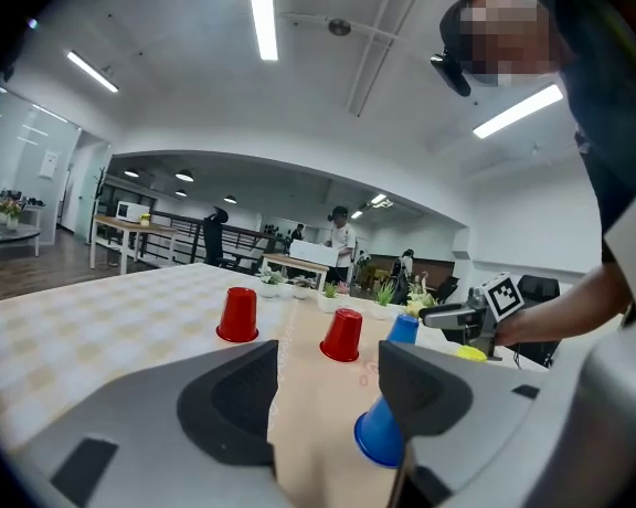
what is distance of the point at <305, 413> to the camera
Tell me briefly.
From the viewpoint of this photo, the point at <305, 413> is 13.5 cm away.
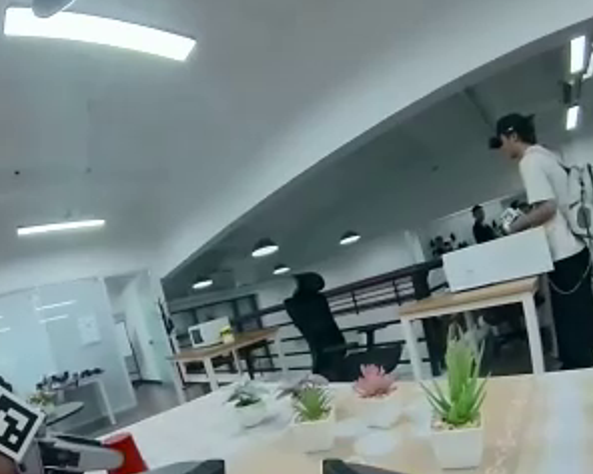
what is distance of the point at <357, 121> to the camera
Tell me briefly.
From the viewpoint of this photo, the point at <357, 121> is 260.8 cm away.
